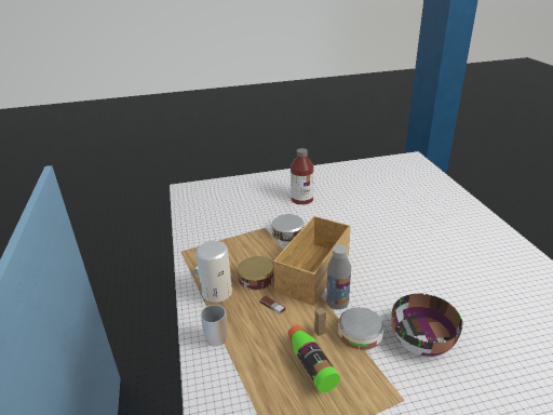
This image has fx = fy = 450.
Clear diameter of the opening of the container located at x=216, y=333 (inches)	1.7 inches
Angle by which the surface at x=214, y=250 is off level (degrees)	1 deg
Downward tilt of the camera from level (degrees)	31 deg
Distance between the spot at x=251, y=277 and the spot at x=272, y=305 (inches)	3.2 inches
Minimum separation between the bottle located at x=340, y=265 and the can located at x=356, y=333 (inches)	1.3 inches
